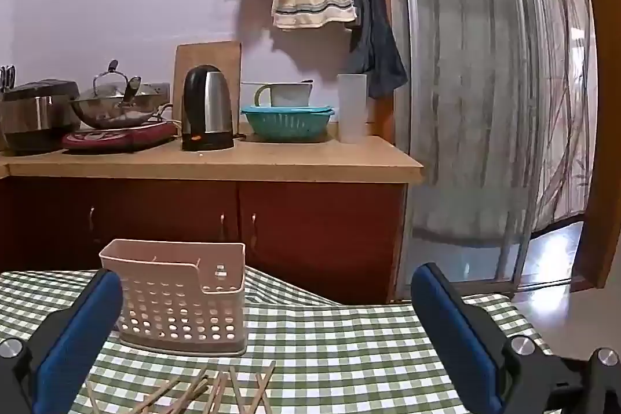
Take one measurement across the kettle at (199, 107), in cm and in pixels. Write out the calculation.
Physical span ≈ 13.4 cm
Endpoints: (182, 109), (230, 105)
Span in pixels = √((230 − 182)² + (109 − 105)²) = 48 px
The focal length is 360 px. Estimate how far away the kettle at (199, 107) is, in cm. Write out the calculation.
Distance = focal length × physical span / span in pixels = 360 × 13.4 / 48 = 100.5 cm
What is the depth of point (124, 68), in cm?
134.9
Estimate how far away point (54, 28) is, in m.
1.349
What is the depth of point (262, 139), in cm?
114.0
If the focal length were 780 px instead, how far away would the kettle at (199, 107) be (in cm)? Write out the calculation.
Distance = focal length × physical span / span in pixels = 780 × 13.4 / 48 = 217.8 cm
